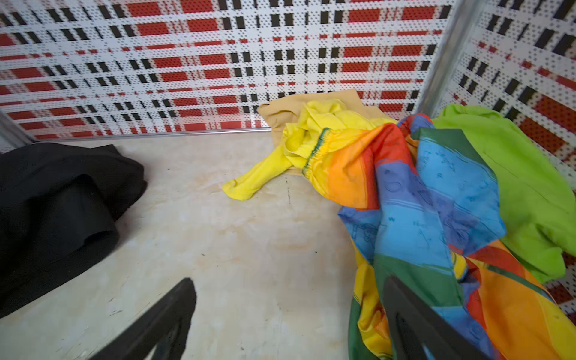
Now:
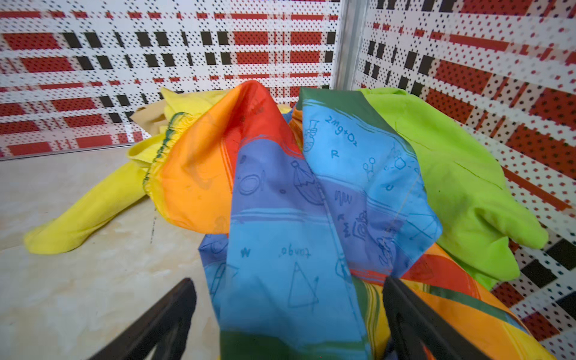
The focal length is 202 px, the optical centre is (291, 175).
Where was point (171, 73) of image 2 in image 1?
[290, 79]
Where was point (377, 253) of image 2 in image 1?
[456, 237]
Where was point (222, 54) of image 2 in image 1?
[331, 64]
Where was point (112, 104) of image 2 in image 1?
[246, 100]
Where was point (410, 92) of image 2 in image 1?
[505, 115]
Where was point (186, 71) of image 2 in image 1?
[301, 77]
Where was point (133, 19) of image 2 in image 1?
[274, 42]
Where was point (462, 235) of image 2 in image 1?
[521, 239]
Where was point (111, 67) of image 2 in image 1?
[252, 74]
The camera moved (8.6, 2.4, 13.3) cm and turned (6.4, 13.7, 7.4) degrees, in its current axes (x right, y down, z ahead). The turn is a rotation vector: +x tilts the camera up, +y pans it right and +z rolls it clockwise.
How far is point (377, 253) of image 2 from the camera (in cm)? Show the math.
Match in image 1: (456, 237)
Lens distortion: small
With the camera's turn undone = (456, 237) rotated by (-6.4, -13.7, -7.4) degrees = (398, 235)
Parallax in x = 398 - 377 = 21 px
Pixels from centre = 398 - 291 = 107 px
Depth = (focal length * move right - pixels from centre * move ahead) / parallax = (202 * 8.6 - 107 * 13.3) / 21 = (1737.2 - 1423.1) / 21 = 314.1 / 21 = 15.0 cm
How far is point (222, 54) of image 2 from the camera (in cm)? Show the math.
Match in image 1: (331, 64)
Lens distortion: small, but non-square pixels can throw off triangulation
Depth ≈ 41.2 cm
